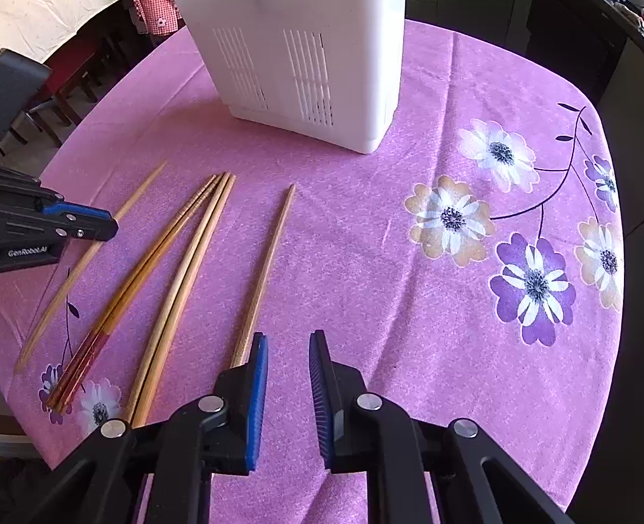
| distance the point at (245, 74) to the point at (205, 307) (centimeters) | 15.9 |
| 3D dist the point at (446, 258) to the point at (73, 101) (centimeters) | 266.7 |
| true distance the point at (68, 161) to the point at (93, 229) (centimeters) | 18.0 |
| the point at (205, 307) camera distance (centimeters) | 18.3 |
